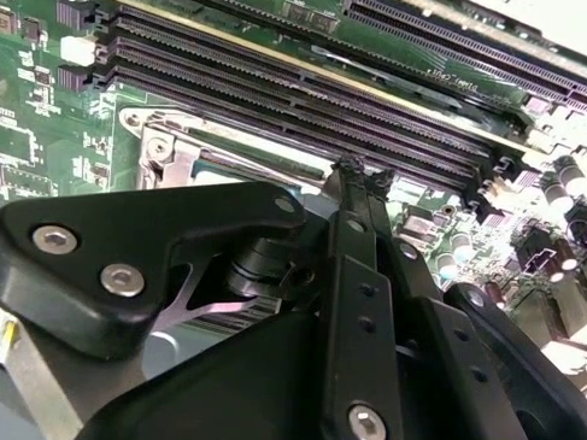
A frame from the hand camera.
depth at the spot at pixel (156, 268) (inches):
3
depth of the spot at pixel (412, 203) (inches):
7
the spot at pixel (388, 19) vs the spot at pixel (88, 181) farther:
spot at pixel (88, 181)
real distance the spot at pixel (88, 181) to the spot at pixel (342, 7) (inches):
5
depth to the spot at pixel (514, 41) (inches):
3
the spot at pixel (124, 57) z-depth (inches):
6
